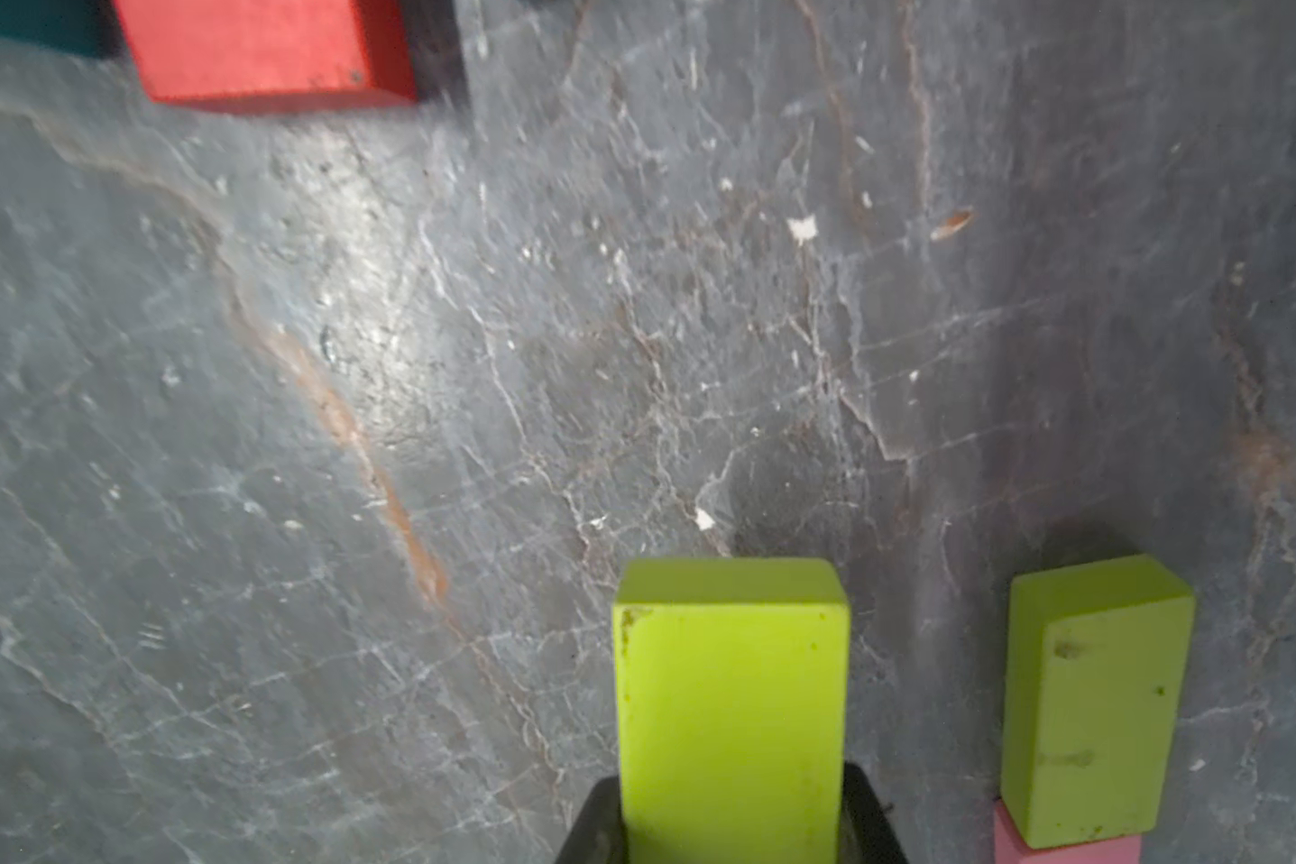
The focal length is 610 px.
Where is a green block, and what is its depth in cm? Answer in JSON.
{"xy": [1102, 620], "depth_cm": 11.6}
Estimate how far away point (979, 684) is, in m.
0.14
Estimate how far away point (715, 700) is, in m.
0.08
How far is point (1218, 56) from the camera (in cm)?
9.5
